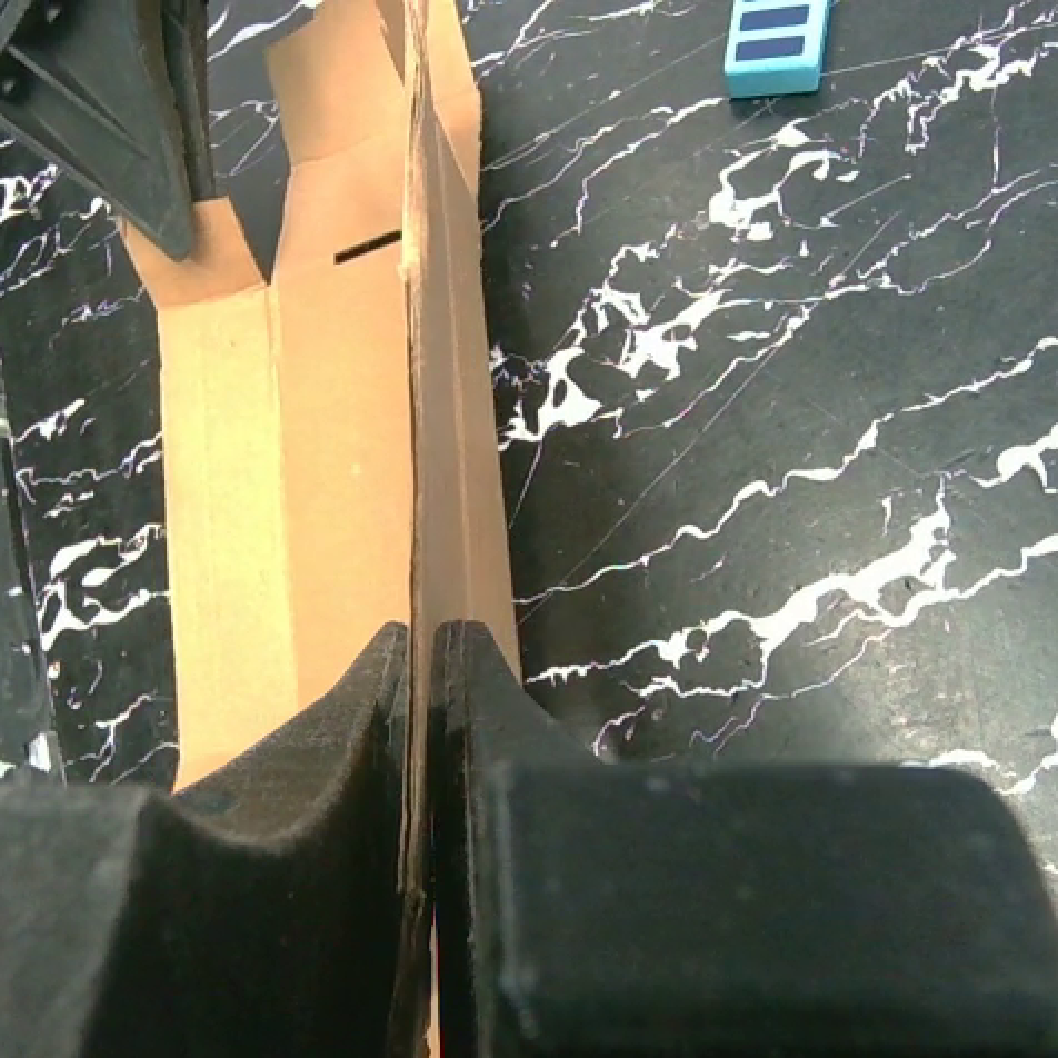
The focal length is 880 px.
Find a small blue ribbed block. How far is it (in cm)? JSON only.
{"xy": [779, 50], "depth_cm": 27.6}
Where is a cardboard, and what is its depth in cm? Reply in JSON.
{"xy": [334, 510], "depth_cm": 31.1}
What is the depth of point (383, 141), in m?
0.34
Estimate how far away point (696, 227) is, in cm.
29.0
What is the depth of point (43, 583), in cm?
36.9
